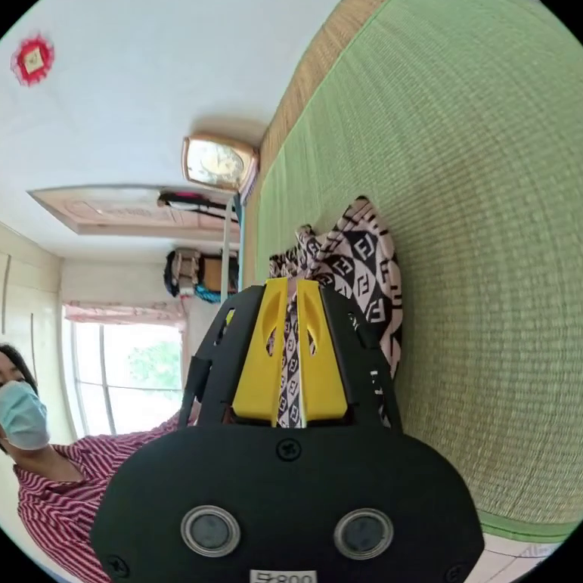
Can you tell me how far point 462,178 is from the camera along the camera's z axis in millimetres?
144

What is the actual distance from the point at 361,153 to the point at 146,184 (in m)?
1.490

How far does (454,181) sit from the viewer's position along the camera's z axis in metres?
0.153

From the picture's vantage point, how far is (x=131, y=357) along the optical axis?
2.753 m

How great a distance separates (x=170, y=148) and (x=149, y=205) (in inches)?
30.14

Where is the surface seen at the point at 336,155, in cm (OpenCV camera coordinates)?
(8.7, -25.8, 34.6)

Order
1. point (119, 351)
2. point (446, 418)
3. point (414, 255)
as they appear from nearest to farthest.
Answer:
point (446, 418), point (414, 255), point (119, 351)

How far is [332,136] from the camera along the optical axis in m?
0.356

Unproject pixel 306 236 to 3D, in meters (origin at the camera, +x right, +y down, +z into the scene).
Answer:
(0.029, -0.107, 0.401)

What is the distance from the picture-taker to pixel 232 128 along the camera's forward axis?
810mm

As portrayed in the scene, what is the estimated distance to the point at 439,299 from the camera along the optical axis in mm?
178

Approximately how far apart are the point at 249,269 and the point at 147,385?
327.4cm

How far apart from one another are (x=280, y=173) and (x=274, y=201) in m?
0.099

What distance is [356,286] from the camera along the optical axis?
0.262 m

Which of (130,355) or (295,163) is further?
(130,355)

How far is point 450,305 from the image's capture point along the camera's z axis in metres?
0.167

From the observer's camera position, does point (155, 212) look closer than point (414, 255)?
No

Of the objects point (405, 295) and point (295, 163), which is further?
point (295, 163)

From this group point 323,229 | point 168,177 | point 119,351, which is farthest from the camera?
point 119,351

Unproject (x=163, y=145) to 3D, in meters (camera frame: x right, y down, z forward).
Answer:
(-0.680, -0.768, 0.833)

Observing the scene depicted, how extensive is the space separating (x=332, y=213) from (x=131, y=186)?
59.91 inches

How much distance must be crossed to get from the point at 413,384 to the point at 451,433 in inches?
2.68

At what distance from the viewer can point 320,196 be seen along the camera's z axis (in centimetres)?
40.5
